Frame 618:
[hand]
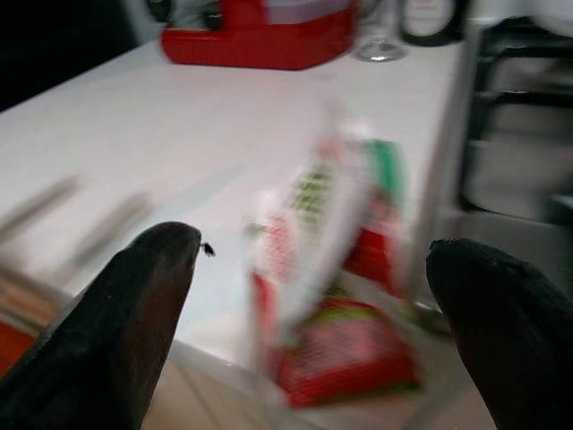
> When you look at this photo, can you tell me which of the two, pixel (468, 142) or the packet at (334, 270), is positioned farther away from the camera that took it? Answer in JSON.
{"value": "pixel (468, 142)"}
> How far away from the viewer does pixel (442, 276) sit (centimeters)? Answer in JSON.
{"value_cm": 9.6}
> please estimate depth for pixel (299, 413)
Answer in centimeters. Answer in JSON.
{"value_cm": 15.4}
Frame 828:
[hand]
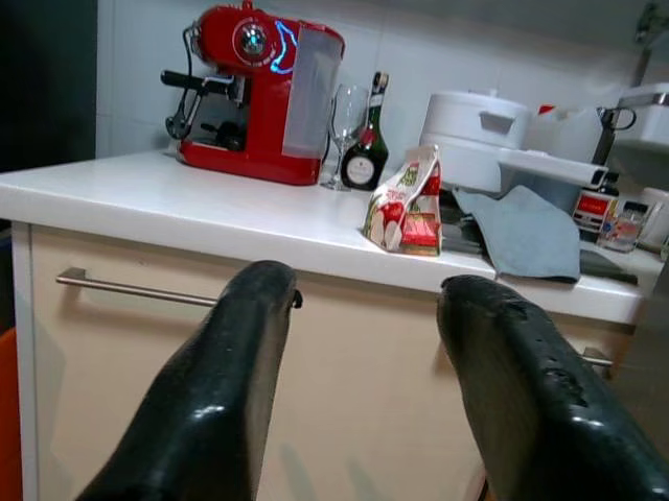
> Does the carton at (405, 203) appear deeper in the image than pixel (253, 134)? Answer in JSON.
{"value": false}
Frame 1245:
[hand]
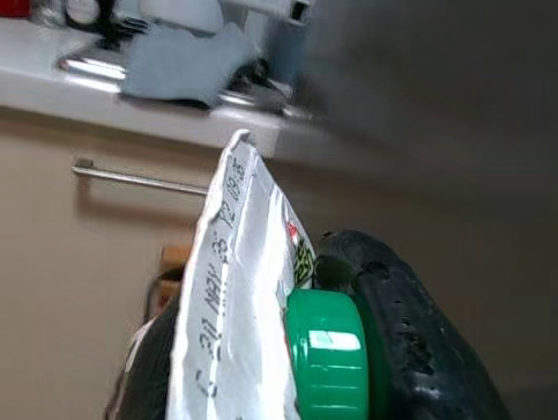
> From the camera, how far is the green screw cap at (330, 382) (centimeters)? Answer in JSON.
{"value_cm": 6.6}
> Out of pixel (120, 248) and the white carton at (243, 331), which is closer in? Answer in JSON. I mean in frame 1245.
{"value": "white carton at (243, 331)"}
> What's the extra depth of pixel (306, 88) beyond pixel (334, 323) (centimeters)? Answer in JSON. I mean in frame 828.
{"value_cm": 25.9}
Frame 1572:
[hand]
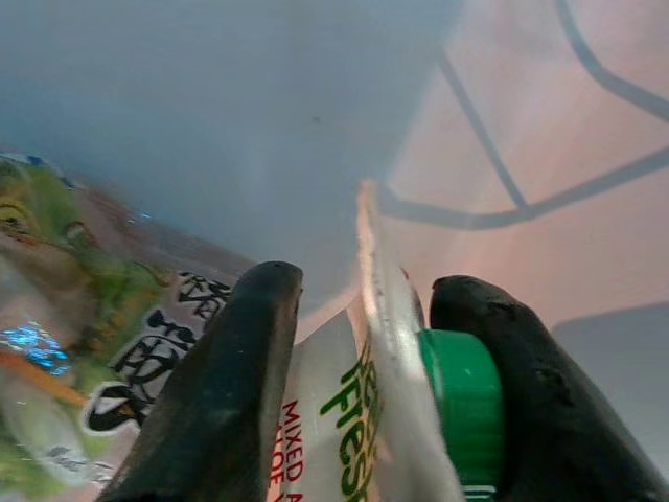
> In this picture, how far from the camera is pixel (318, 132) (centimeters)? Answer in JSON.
{"value_cm": 15.6}
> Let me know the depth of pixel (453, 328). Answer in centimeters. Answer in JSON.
{"value_cm": 8.6}
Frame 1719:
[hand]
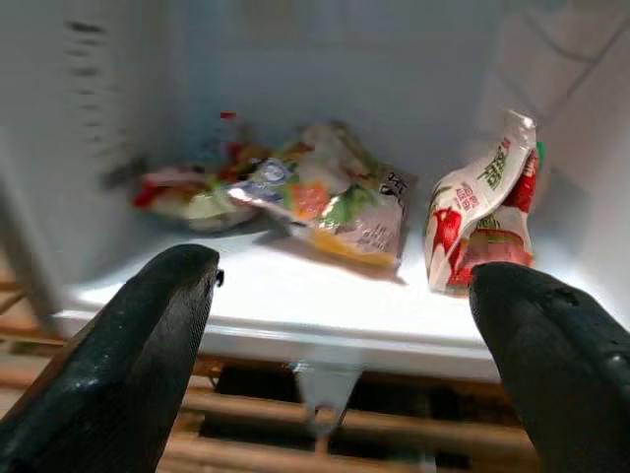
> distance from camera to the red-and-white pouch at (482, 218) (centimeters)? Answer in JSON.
{"value_cm": 25.9}
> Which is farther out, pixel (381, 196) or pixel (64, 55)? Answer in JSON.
{"value": "pixel (381, 196)"}
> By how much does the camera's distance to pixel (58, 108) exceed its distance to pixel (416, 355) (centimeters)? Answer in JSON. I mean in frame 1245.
{"value_cm": 39.1}
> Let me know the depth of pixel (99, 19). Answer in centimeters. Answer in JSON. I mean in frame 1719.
{"value_cm": 27.1}
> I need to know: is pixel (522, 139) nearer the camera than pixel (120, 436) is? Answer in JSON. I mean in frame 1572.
{"value": false}
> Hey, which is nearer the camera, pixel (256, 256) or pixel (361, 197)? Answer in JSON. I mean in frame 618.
{"value": "pixel (361, 197)"}
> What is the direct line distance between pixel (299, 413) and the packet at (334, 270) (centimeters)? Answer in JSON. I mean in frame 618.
{"value_cm": 7.6}
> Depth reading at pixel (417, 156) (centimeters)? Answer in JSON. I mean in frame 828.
{"value_cm": 47.1}
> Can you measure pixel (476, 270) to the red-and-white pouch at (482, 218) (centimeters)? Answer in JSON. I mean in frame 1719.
{"value_cm": 17.4}
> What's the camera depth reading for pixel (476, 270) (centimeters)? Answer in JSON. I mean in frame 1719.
{"value_cm": 10.0}
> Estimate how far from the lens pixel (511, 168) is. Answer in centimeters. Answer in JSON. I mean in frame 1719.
{"value_cm": 23.7}
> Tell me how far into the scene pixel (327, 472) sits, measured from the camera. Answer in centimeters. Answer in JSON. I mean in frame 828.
{"value_cm": 55.3}
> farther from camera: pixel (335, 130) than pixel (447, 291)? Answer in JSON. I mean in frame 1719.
{"value": true}
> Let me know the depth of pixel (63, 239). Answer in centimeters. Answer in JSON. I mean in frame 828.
{"value_cm": 44.2}
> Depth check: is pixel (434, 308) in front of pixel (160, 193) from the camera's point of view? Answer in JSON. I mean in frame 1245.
{"value": true}
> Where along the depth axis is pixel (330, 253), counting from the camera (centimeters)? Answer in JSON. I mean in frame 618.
{"value_cm": 11.6}
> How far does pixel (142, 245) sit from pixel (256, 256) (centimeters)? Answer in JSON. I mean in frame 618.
{"value_cm": 7.6}
